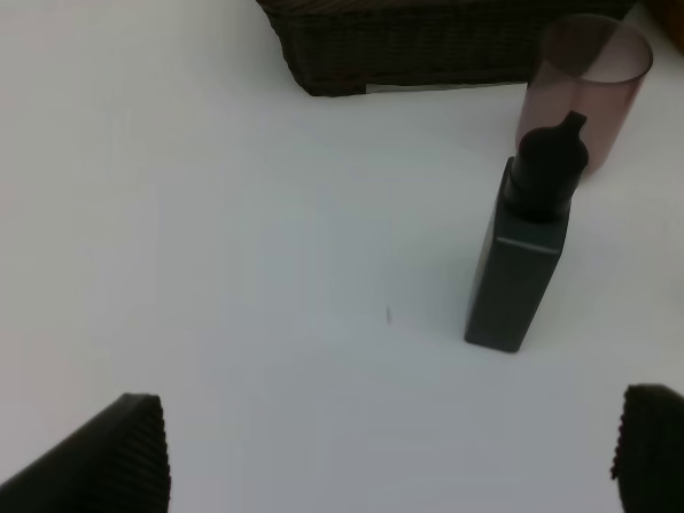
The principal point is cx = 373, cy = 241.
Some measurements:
Please state where the mauve cup is relative to the camera as three numbers (x, y, z) in inches, using axes x right, y down, z forward. 5.7, -4.7, 18.2
